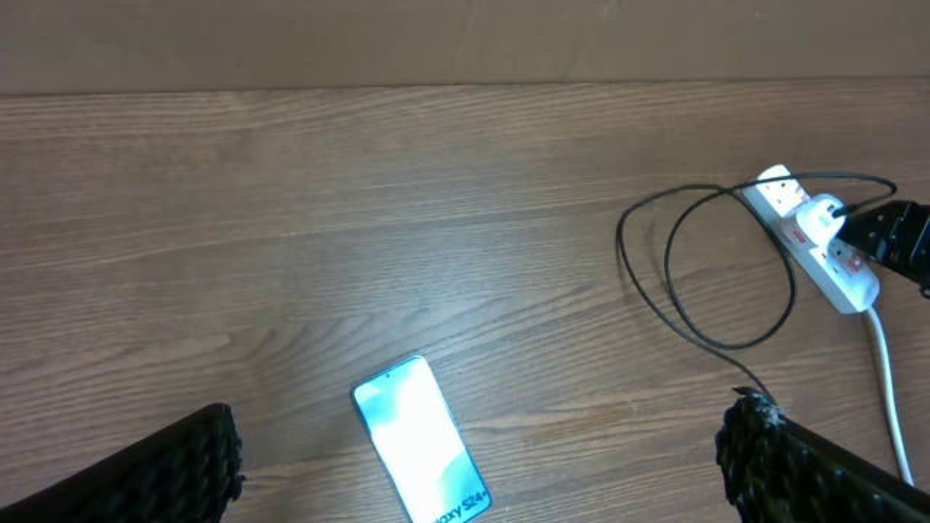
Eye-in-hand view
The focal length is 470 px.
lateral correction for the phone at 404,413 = left
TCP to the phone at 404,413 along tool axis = 26.7 centimeters
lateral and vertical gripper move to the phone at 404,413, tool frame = 5.8 centimeters left; 25.2 centimeters down
